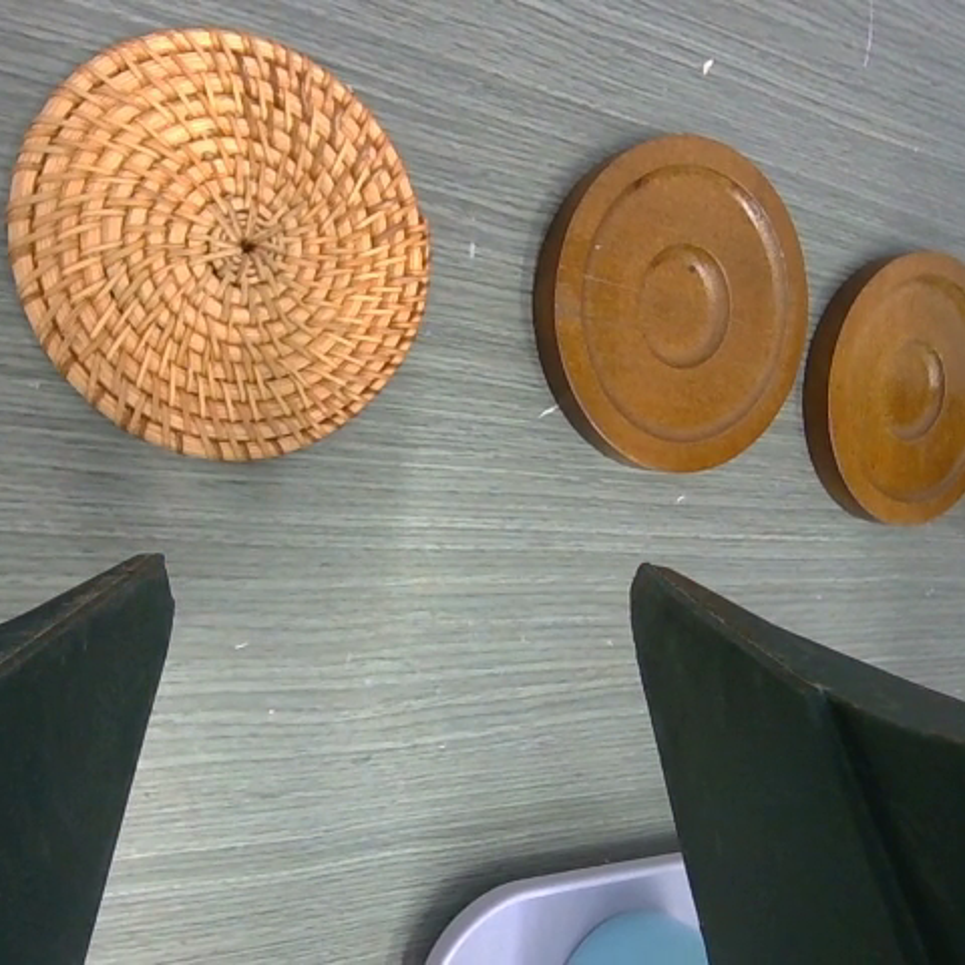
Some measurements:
| the woven coaster real width (cm) | 10.5 |
